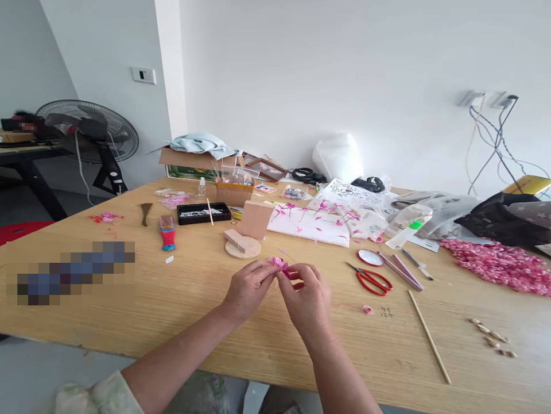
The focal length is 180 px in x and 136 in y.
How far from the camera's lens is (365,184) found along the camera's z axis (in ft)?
3.712

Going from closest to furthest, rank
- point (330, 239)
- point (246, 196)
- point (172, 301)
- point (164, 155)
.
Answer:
1. point (172, 301)
2. point (330, 239)
3. point (246, 196)
4. point (164, 155)

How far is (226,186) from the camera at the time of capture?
63.1 cm

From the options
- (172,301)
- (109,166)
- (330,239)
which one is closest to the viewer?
(172,301)

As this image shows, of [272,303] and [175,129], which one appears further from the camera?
[175,129]

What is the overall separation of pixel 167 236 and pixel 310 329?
0.411 meters

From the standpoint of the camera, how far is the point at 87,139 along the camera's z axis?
812 millimetres

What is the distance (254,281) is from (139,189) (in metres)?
0.702

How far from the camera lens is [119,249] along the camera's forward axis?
38.5 cm

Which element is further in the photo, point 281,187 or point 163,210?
point 281,187

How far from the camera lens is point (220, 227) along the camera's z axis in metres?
0.547

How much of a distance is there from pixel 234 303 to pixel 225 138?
1.340 meters

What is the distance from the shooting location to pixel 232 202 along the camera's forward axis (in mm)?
675

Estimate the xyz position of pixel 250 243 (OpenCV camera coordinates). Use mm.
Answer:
(-67, 127, 463)

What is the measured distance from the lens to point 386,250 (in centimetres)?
60.7

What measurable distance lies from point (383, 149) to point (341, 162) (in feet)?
0.979

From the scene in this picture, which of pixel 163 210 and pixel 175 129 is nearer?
pixel 163 210

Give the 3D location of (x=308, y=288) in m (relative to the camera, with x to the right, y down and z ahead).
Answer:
(0.046, 0.154, 0.261)

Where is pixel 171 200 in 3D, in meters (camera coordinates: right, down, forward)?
(-0.387, -0.032, 0.636)

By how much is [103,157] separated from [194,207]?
787mm

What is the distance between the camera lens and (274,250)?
497mm

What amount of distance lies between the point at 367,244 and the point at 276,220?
310 mm

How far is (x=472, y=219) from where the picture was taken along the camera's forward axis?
2.782 ft
